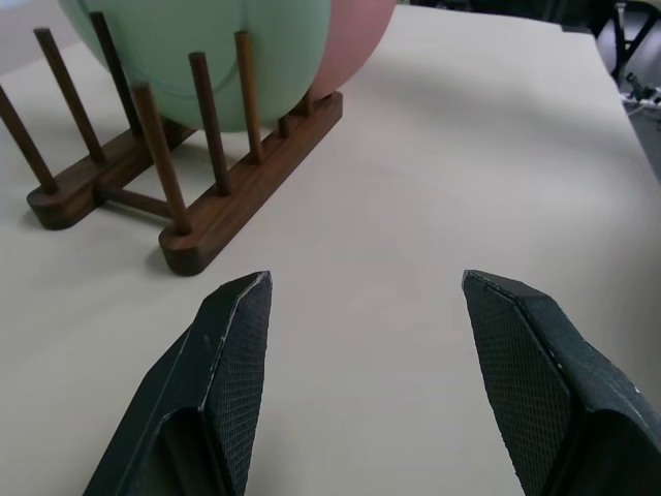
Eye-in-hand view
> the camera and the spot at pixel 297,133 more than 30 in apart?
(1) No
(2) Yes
1
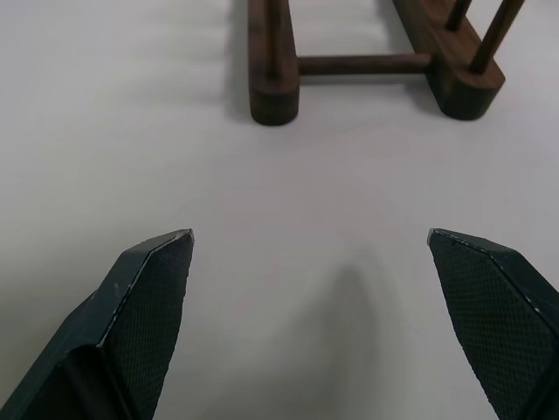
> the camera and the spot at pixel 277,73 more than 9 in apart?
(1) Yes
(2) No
2
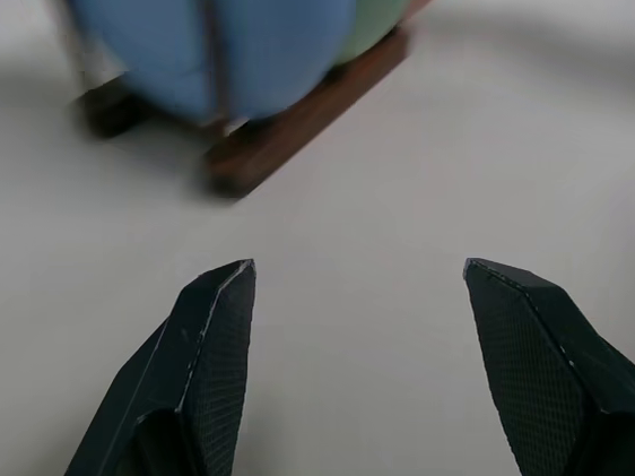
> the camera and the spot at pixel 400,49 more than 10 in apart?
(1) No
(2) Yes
2
